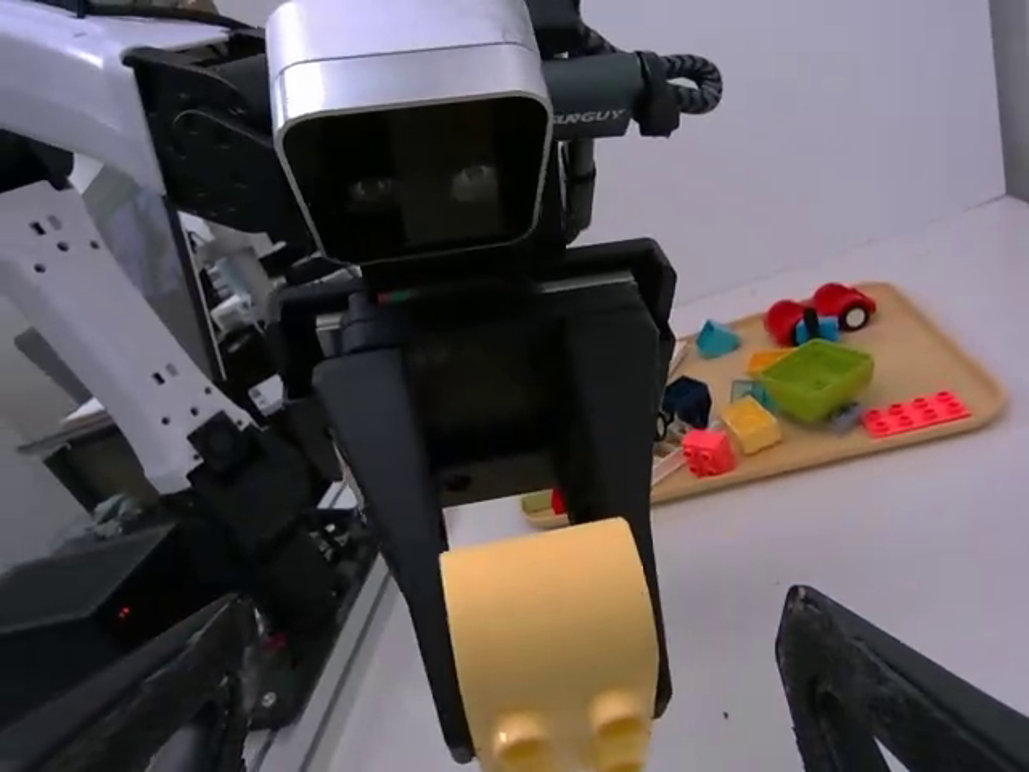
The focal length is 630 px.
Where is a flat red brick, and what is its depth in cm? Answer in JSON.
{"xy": [917, 412], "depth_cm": 45.8}
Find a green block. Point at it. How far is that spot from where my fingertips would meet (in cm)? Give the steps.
Where the fingertips would meet: at (521, 624), depth ≈ 9.5 cm
Green block: at (819, 381), depth ≈ 50.9 cm
Ahead = object depth - fingertip depth = 50.9 - 9.5 = 41.4 cm
Right of the fingertips ≈ 24.5 cm
Down from the fingertips ≈ -4.4 cm
Total distance = √(ahead² + right² + down²) = √(41.4² + 24.5² + (-4.4)²) = 48.3 cm
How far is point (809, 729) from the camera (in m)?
0.069
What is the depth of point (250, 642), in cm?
7.5
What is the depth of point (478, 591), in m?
0.098
